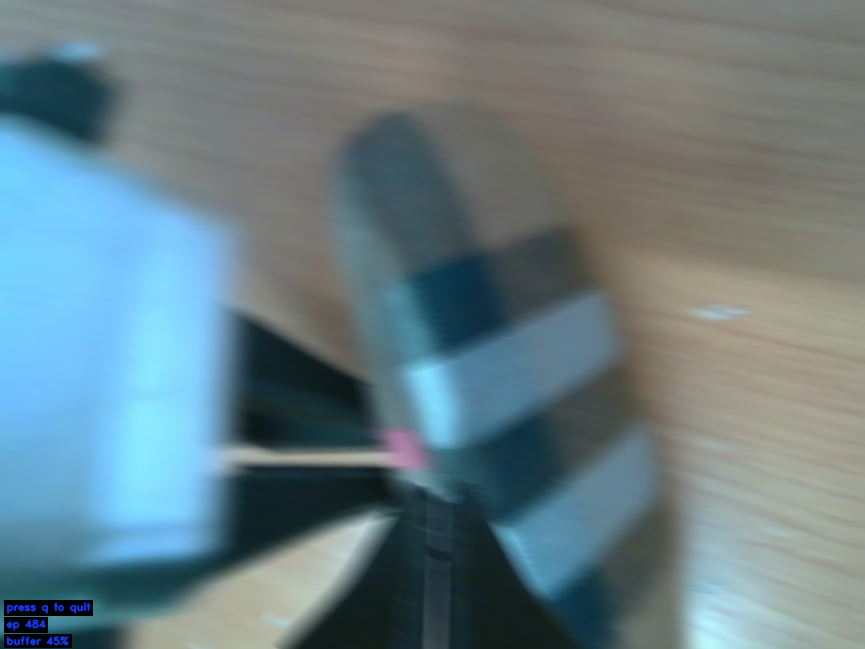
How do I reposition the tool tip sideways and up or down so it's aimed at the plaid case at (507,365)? Lining up the fingers on the plaid case at (507,365) means moving them 1.4 centimetres to the right and 1.4 centimetres up.
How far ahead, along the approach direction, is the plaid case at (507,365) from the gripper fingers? Only counting the approach direction, the plaid case at (507,365) is forward of the fingertip plane by 2.5 centimetres.
